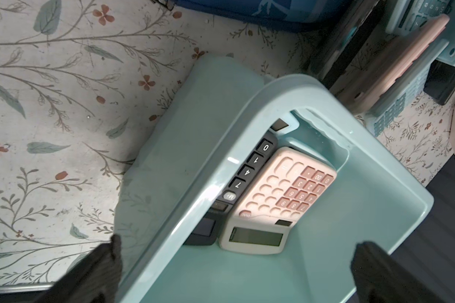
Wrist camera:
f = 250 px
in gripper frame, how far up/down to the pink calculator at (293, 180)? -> You'd move 11.8cm down.
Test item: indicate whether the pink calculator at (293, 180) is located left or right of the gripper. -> My answer: right.
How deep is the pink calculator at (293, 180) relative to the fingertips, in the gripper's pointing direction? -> Roughly 17.6cm ahead of the tips.
